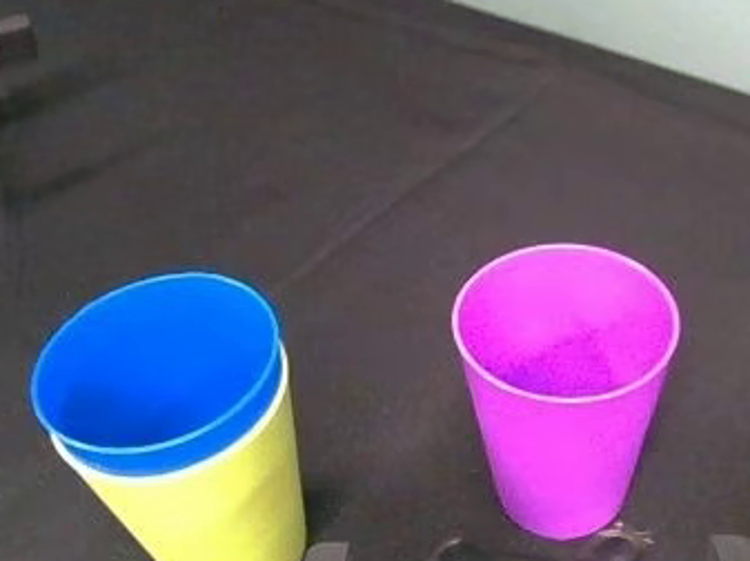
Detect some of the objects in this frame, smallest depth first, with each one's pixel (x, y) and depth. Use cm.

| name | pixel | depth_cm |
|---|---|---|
| blue plastic cup | [159, 375] | 26.2 |
| pink plastic cup | [566, 352] | 29.4 |

